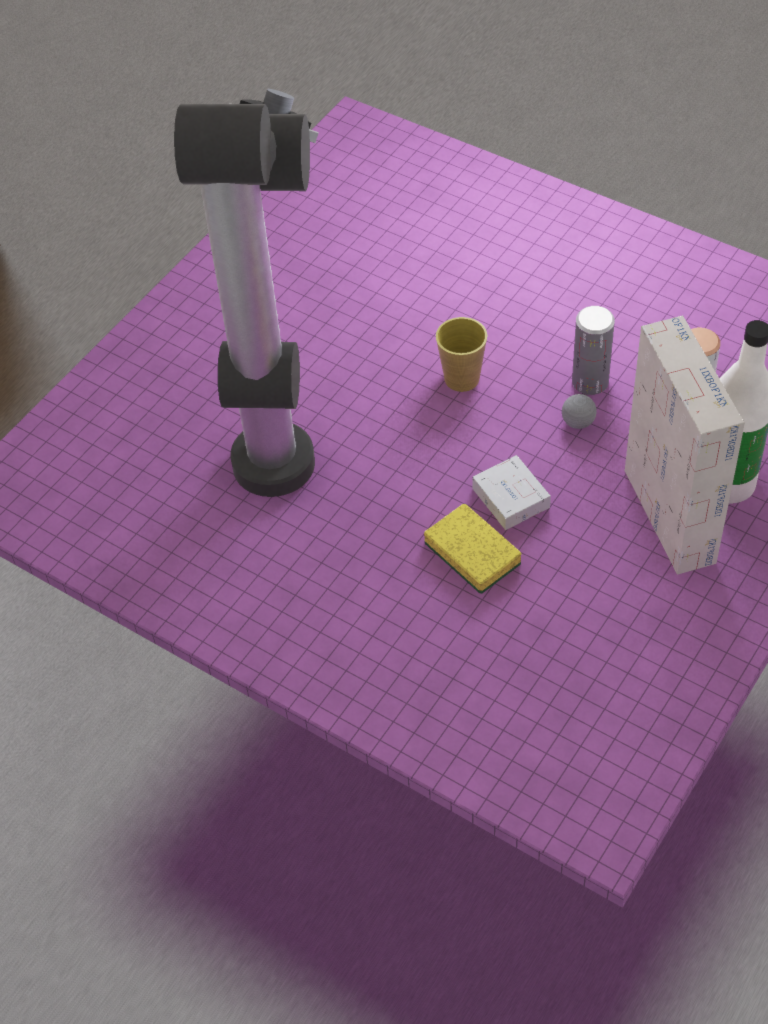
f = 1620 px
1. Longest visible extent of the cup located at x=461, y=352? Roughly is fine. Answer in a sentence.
The true length of the cup located at x=461, y=352, not its pixel size, is 0.1 meters.
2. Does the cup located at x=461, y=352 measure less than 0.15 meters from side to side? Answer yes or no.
Yes.
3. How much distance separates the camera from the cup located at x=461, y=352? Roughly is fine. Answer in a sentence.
Along the camera's viewing axis, the cup located at x=461, y=352 is 2.3 meters out.
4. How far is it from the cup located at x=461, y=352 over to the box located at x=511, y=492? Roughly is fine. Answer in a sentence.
The 3D distance between the cup located at x=461, y=352 and the box located at x=511, y=492 comes to 0.3 meters.
